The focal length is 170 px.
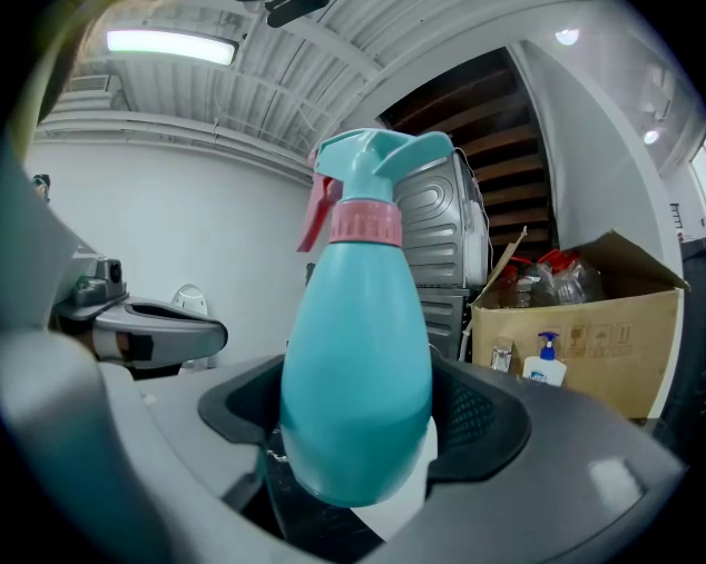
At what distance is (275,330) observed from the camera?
1.900 meters

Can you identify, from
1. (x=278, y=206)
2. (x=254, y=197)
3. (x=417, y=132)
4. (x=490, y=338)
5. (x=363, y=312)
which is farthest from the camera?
(x=278, y=206)

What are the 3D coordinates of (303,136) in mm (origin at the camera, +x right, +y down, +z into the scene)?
(-598, -1725, 1574)

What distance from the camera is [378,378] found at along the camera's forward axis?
0.050 m

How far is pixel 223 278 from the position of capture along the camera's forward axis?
5.104ft

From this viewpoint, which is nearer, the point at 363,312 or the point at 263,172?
the point at 363,312

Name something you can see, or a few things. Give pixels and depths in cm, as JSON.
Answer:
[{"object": "bottle", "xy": [361, 354], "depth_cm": 5.1}]

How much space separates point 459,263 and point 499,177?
4.188 ft

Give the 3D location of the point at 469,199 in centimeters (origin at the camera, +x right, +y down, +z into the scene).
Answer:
(58.5, -41.3, 69.2)

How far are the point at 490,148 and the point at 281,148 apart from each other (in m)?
2.004

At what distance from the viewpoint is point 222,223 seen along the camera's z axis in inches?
60.13

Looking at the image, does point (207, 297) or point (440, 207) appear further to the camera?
point (207, 297)

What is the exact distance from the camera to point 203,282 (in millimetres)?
1427

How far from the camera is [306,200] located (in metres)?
2.142

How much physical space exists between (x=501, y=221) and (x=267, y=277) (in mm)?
2647

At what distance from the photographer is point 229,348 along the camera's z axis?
1.567 metres

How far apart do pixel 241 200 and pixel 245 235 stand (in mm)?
423

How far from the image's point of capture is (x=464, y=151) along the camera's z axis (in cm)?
109.1
